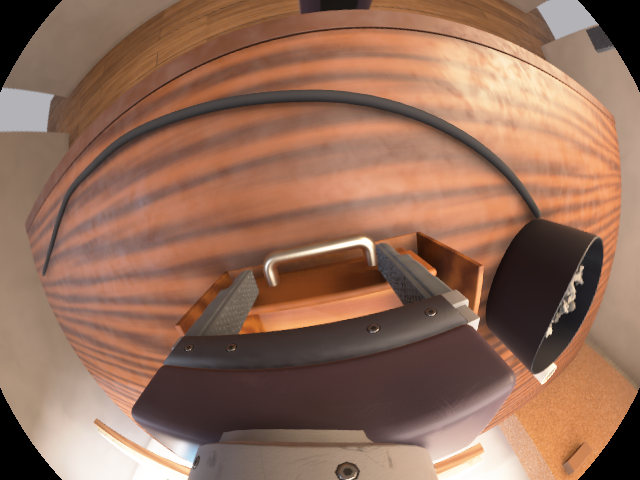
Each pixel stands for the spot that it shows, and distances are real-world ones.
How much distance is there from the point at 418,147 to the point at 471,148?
0.285 ft

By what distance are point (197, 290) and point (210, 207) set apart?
0.12 m

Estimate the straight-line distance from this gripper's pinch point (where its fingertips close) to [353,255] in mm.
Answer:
84

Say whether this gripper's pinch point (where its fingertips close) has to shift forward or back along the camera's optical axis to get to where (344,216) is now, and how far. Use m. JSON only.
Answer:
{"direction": "forward", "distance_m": 0.062}

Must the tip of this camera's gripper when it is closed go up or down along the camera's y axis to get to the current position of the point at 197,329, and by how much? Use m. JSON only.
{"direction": "down", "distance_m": 0.023}

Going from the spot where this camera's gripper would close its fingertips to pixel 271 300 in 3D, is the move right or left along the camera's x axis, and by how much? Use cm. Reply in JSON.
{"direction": "left", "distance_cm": 3.7}

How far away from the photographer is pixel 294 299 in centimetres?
16.8

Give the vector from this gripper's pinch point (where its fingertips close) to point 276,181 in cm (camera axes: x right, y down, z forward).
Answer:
(-4.6, -9.4, 5.1)

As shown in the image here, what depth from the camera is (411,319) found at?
0.06m

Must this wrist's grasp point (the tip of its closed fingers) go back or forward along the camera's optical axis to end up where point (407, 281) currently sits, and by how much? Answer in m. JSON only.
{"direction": "back", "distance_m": 0.073}

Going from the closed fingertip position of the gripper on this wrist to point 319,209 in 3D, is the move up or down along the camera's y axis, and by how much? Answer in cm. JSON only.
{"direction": "up", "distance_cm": 6.2}

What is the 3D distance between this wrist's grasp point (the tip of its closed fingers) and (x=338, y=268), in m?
0.04

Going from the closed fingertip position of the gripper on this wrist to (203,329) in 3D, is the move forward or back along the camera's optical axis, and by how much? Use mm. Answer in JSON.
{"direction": "back", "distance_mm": 87}

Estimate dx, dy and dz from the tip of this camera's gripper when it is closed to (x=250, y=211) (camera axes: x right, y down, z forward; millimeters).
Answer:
(-78, -60, 59)

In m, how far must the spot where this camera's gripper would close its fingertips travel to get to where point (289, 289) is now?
0.03

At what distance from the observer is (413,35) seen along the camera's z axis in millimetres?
179

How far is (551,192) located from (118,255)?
0.83 m

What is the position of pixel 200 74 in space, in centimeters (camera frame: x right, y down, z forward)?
(-16.1, -22.3, 19.2)

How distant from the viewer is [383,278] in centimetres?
17.0

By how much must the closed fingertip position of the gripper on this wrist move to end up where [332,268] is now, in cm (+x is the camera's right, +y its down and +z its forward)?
(1.7, 0.3, 3.1)
